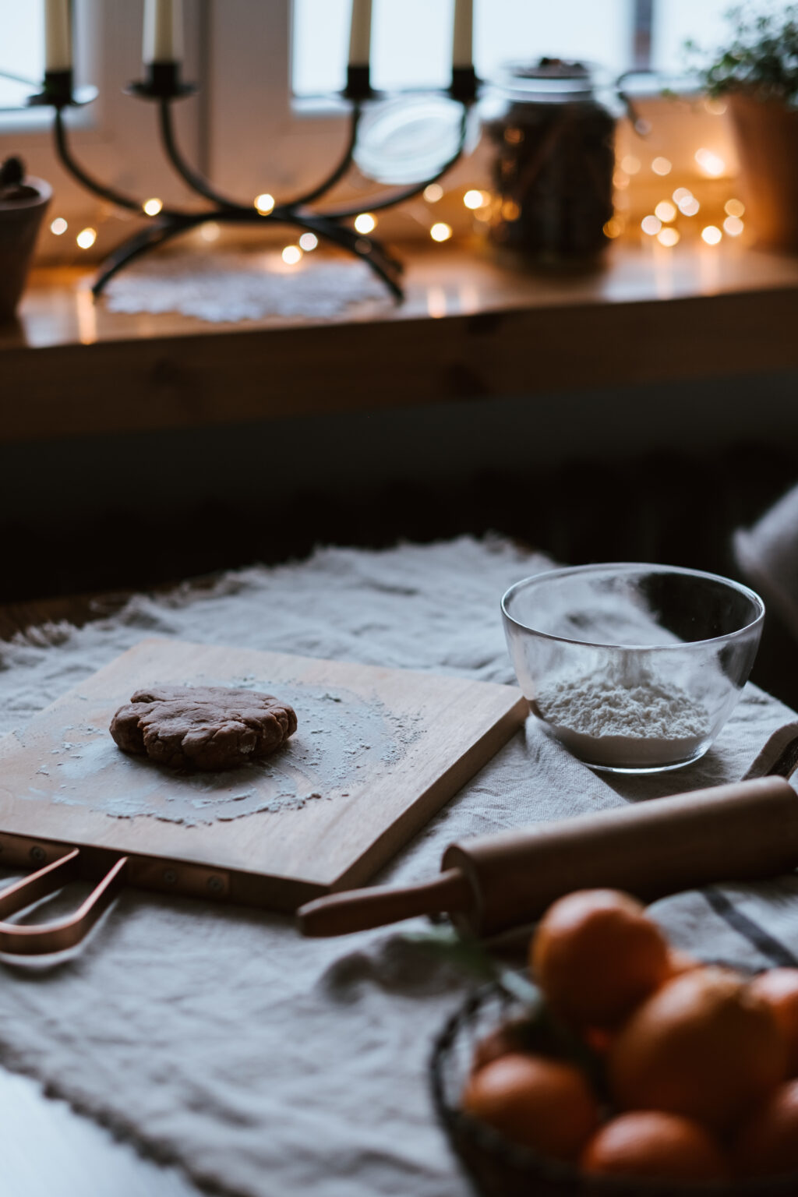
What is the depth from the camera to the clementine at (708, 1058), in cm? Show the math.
Edge pixels: (608, 1052), (788, 1052)
Real size across the view ≈ 9.0 cm
Size in pixels = 788 - 608 = 180 px
Focal length ≈ 2380 px
Distance from the camera = focal length × real size / size in pixels = 2380 × 9.0 / 180 = 119.0 cm
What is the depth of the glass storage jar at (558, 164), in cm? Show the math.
Edge pixels: (550, 58), (550, 270)
Real size across the view ≈ 22.4 cm
Size in pixels = 270 - 58 = 212 px
Distance from the camera = focal length × real size / size in pixels = 2380 × 22.4 / 212 = 251.5 cm
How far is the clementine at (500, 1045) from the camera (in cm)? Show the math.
Edge pixels: (472, 1060), (522, 1037)
Real size across the view ≈ 2.8 cm
Size in pixels = √((522 - 472)² + (1060 - 1037)²) = 55 px
Distance from the camera = focal length × real size / size in pixels = 2380 × 2.8 / 55 = 121.2 cm
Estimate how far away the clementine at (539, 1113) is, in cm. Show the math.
Edge pixels: (473, 1073), (597, 1128)
Real size across the view ≈ 6.7 cm
Size in pixels = √((597 - 473)² + (1128 - 1073)²) = 136 px
Distance from the camera = focal length × real size / size in pixels = 2380 × 6.7 / 136 = 117.2 cm
